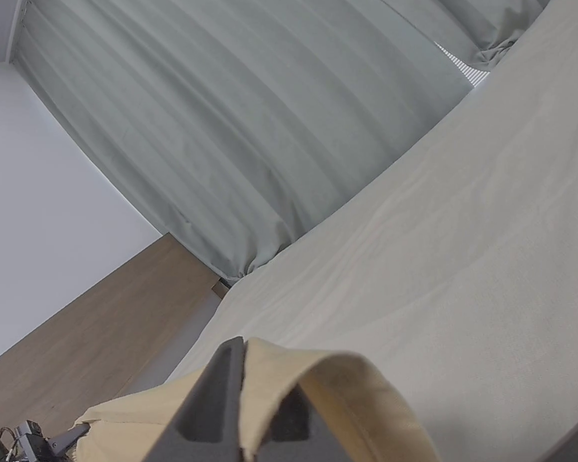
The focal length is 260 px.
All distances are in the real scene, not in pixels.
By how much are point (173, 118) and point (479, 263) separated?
1201 millimetres

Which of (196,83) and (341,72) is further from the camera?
(196,83)

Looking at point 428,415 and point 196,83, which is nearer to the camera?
point 428,415

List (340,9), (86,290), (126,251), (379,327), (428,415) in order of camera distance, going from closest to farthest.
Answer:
(428,415), (379,327), (340,9), (86,290), (126,251)

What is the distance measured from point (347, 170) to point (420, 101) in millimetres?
368

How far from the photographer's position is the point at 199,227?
130.0cm

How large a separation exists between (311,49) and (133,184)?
3.667ft

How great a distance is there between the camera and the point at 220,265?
1368 millimetres

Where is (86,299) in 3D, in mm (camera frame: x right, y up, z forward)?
(-815, -306, 858)

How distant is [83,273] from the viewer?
37.68 inches

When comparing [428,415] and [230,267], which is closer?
[428,415]

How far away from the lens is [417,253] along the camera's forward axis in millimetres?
415

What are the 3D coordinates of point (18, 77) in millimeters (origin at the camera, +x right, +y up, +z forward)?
(-2028, 1151, 1086)

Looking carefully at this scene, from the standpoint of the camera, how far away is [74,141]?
3.978ft

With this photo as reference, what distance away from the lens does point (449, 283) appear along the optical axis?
1.011 feet

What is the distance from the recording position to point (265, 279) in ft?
3.36

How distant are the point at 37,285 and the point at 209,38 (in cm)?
128.0

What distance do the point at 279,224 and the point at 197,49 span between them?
0.83m

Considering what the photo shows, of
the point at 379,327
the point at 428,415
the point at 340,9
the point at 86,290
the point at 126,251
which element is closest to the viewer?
the point at 428,415

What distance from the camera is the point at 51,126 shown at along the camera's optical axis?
45.90 inches

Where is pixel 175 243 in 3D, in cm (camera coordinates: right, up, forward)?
(-61.2, -7.8, 133.1)

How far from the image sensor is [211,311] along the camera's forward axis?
1263mm

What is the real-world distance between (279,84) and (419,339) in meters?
0.91
